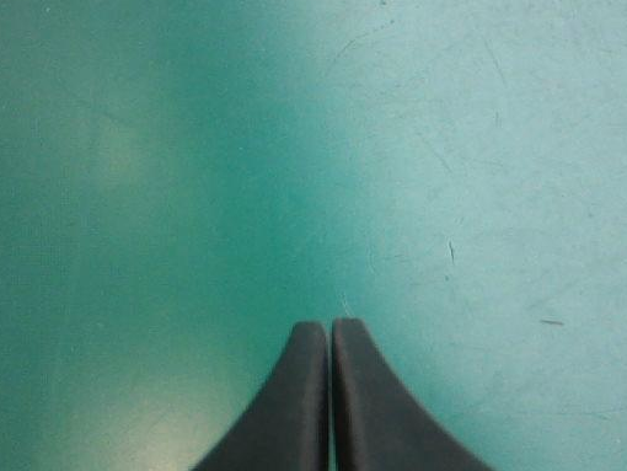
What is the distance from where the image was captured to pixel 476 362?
0.266 meters

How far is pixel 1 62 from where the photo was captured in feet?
1.152

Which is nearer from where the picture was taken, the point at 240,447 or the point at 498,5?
the point at 240,447

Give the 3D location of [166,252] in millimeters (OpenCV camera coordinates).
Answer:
(-73, 8, 303)

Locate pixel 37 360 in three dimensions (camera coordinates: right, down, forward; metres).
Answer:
(-0.132, 0.060, 0.299)

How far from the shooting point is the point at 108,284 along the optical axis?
0.303 meters

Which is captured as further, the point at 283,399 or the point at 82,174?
the point at 82,174

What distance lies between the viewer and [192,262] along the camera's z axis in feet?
0.980

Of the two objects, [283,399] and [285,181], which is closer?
[283,399]

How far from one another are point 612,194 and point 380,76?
0.406ft

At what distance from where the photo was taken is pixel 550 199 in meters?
0.279

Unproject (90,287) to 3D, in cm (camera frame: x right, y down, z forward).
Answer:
(-11.0, 2.5, 30.5)

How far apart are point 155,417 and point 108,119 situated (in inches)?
6.20

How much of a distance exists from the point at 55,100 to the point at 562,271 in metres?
0.277

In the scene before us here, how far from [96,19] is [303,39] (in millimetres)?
124

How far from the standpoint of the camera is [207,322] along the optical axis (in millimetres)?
290

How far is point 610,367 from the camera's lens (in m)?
0.257

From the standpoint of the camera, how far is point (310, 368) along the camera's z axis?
0.097 metres

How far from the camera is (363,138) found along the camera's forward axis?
0.990 feet

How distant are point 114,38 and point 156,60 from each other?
0.031 m

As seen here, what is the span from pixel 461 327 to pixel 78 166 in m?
0.212
